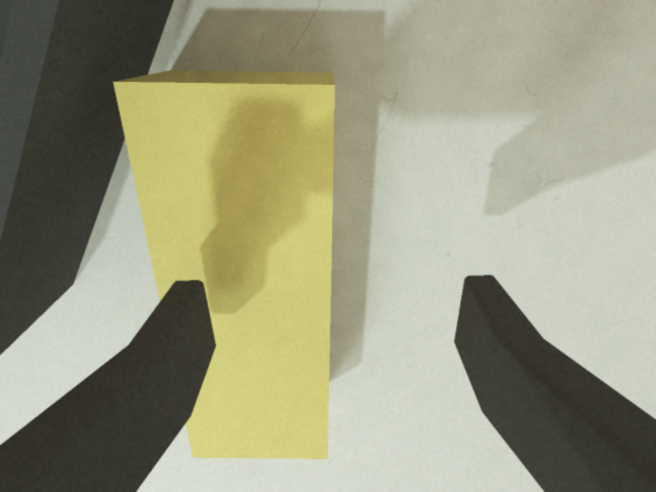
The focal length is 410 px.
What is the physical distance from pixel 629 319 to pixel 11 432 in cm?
29.9

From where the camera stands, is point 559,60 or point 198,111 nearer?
point 198,111

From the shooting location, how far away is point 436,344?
182 mm

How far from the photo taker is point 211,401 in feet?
0.472

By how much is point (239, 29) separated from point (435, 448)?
0.210 m

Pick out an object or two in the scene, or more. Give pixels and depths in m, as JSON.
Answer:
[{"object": "block", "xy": [246, 242], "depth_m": 0.115}]

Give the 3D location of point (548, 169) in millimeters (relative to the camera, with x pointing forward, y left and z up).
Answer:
(145, -79, 27)

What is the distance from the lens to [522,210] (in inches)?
5.99

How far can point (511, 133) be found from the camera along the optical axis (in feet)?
0.457

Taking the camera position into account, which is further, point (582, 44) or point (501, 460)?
point (501, 460)

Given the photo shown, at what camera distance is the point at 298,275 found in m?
0.120

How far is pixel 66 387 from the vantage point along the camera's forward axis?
194 millimetres

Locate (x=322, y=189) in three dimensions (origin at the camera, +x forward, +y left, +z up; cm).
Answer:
(10.8, 0.1, 1.5)

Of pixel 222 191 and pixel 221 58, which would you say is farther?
pixel 221 58

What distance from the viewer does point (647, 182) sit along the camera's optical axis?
0.483 ft

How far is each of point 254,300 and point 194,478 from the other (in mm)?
158

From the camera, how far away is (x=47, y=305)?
5.90 inches

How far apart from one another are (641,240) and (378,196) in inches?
4.10
